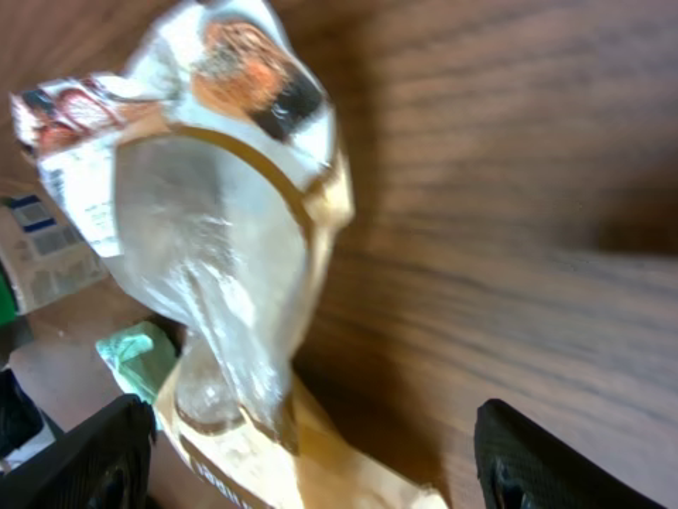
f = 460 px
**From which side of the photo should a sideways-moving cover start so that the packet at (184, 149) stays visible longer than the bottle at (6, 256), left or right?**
Left.

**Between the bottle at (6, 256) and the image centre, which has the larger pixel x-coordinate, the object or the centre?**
The centre.

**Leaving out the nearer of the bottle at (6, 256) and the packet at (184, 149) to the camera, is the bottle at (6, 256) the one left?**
Yes.

